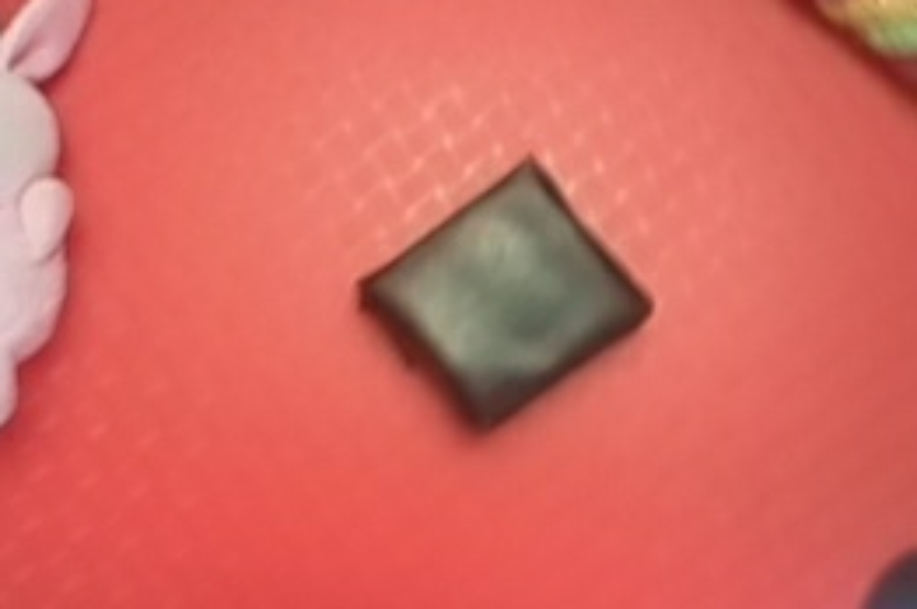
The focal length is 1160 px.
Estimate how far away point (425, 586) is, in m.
0.255
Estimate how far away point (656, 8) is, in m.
0.266
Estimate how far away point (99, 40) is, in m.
0.267
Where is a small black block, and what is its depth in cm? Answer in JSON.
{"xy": [509, 292], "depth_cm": 23.9}
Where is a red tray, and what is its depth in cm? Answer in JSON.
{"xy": [236, 554], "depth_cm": 25.6}
